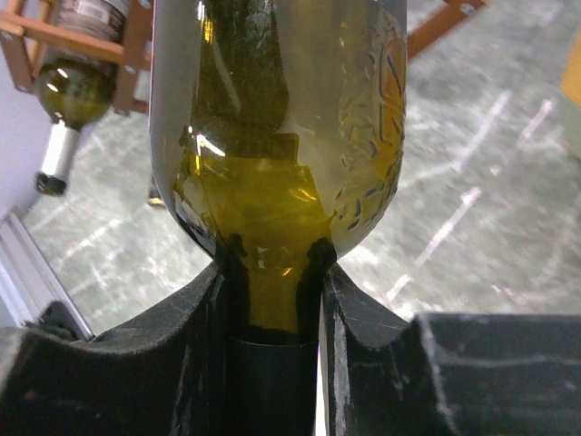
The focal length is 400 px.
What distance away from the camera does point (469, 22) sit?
44.1 cm

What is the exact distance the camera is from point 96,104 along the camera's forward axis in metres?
0.421

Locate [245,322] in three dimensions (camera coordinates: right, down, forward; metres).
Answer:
(-0.012, 0.029, 0.109)

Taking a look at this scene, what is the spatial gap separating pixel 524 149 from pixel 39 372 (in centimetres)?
44.0

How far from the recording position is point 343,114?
0.094m

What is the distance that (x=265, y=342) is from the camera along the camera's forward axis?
108mm

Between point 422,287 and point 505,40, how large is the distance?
0.283m

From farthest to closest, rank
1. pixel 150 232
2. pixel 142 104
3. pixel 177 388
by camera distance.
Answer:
pixel 150 232 → pixel 142 104 → pixel 177 388

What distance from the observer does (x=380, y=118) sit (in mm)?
99

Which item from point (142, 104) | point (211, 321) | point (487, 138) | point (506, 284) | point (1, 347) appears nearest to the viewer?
point (1, 347)

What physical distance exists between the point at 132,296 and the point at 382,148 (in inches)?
19.15

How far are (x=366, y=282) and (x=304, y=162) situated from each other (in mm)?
335

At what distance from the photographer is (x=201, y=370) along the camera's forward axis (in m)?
0.091

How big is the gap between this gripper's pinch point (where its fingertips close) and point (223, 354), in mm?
43

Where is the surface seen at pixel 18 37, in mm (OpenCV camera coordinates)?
(-249, -165, 359)

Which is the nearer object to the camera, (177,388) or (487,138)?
(177,388)

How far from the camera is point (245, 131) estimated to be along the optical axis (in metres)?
0.091

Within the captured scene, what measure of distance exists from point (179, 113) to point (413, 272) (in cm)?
34.3

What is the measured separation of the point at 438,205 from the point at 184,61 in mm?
356

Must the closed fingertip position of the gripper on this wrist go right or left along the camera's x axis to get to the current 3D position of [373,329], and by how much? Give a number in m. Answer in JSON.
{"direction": "right", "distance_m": 0.020}

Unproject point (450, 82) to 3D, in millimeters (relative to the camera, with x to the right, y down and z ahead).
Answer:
(177, -150, 431)

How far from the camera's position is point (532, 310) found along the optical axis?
0.350 meters

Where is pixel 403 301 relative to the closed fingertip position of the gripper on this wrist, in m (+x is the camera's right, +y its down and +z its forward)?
(0.116, 0.065, 0.242)

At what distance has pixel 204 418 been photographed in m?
0.095

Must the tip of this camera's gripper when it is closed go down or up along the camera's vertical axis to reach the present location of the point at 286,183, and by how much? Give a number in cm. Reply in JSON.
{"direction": "up", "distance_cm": 2.6}

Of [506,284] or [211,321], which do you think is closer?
[211,321]

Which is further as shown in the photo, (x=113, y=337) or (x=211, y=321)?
(x=211, y=321)
